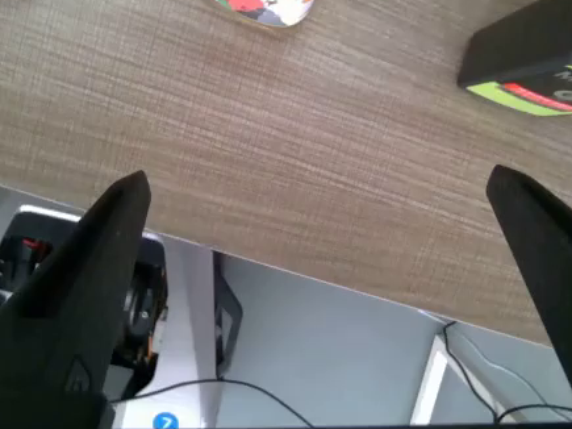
Depth reading at the surface at <15, 154> (centimetres)? Use a full sentence.
Measured from the camera, the surface at <15, 154> is 24.2 cm away.
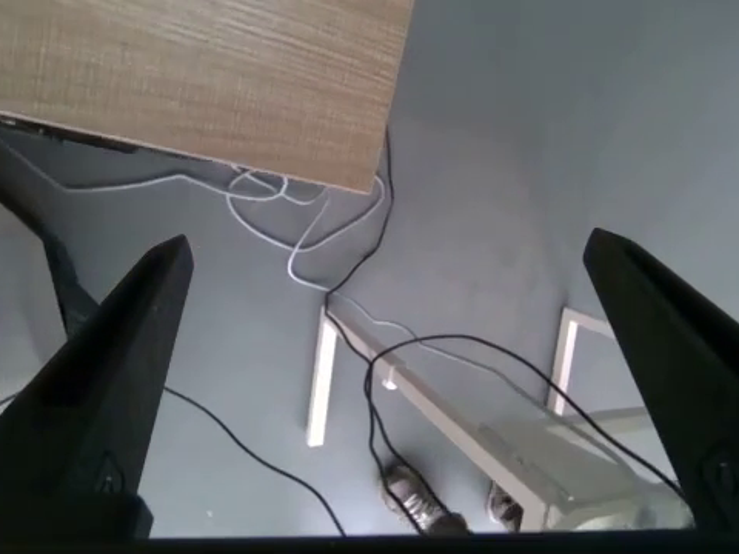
Depth reading at the surface at <350, 453> (centimetres)? Use a full sentence.
Measured from the camera, the surface at <350, 453> is 114.7 cm away.
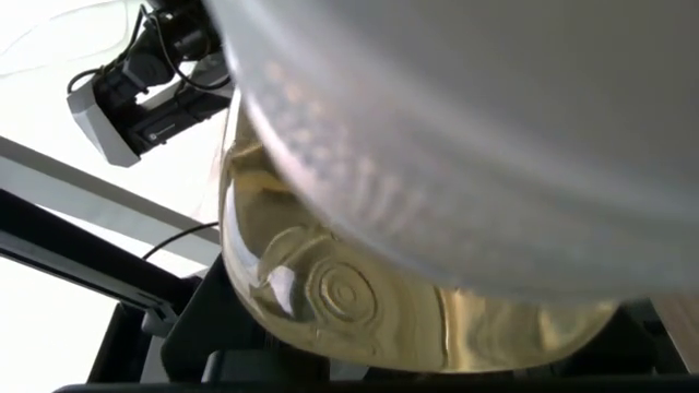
Depth reading at the surface at <132, 129> (centimetres)? Use a full sentence.
Measured from the camera, the surface at <132, 129> is 53.8 cm away.
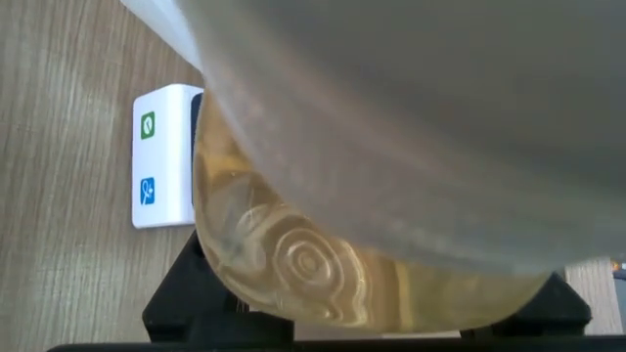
Depth reading at the surface at <28, 313> (centimetres)? Use a full sentence.
Measured from the camera, the surface at <28, 313> is 17.7 cm away.
